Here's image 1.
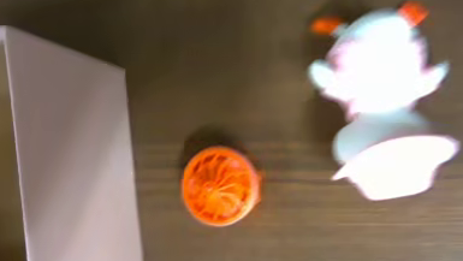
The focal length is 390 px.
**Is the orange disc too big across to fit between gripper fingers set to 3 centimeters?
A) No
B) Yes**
B) Yes

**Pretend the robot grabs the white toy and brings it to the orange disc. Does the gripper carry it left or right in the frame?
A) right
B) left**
B) left

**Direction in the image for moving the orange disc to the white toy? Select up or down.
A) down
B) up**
B) up

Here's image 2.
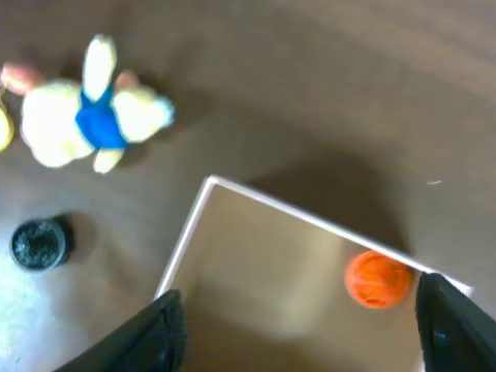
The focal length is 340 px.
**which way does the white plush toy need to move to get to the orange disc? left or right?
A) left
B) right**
B) right

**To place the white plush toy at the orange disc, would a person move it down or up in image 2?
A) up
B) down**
B) down

